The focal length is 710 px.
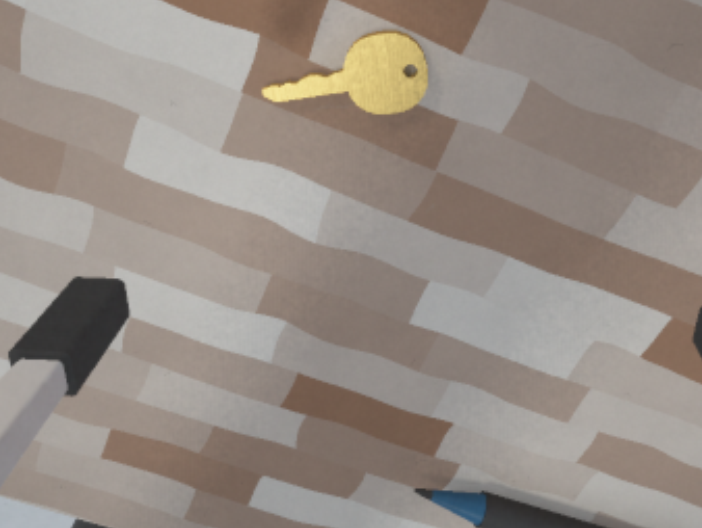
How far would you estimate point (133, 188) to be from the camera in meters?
0.224

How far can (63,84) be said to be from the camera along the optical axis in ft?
0.680

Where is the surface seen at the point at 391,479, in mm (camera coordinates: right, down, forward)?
(16, 83, 285)

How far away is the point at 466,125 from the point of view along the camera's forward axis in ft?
0.667

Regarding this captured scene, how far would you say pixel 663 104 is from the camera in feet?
0.638

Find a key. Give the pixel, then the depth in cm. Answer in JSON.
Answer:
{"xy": [368, 75], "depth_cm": 19.4}

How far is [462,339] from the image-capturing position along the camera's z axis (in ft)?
0.807

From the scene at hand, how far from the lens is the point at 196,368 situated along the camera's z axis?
0.861 feet

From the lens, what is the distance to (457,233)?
8.79 inches

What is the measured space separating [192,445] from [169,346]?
4.8 centimetres

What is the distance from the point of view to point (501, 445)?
0.271m

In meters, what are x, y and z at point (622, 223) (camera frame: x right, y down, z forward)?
(0.085, -0.013, 0.216)
